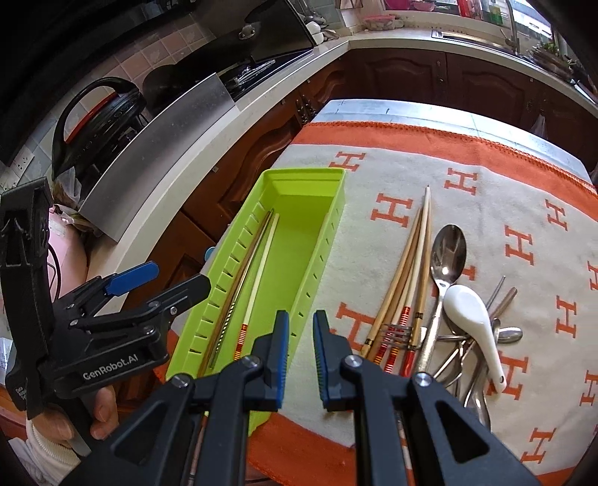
Of pixel x=478, y=296 and pixel x=299, y=242, the one farther from the camera is pixel x=299, y=242.
Seen from the camera, pixel x=354, y=388 lies at a depth of 7.0 cm.
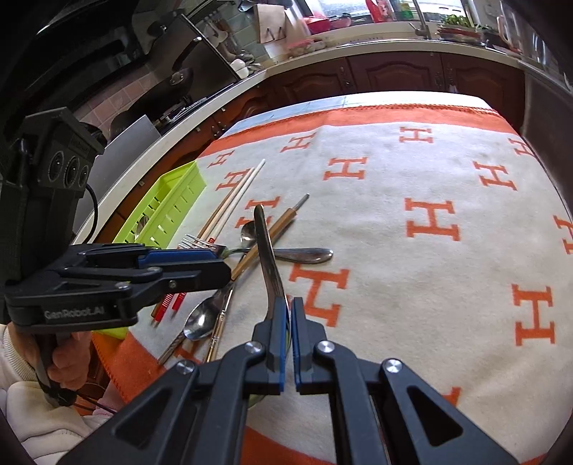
Of pixel x=265, y=92 and pixel x=416, y=348, the one farther from the camera is pixel x=265, y=92.
Seen from the camera, pixel x=220, y=251 lies at a depth of 21.7 cm.
